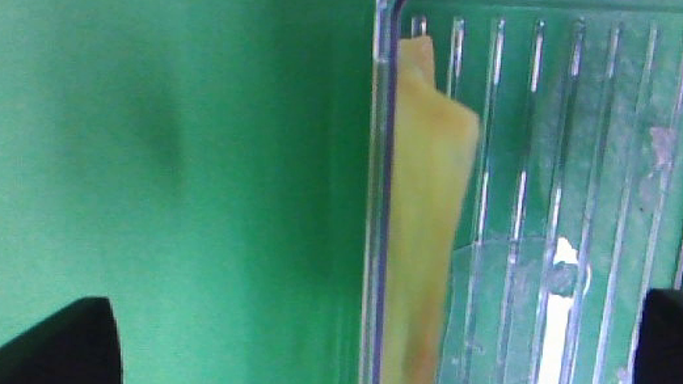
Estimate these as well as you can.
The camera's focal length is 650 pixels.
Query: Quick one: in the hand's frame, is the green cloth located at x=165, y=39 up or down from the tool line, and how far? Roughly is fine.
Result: up 45 millimeters
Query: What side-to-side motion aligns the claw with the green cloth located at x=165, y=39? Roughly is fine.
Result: left 52 millimeters
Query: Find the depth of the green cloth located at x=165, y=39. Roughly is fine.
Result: 162 millimeters
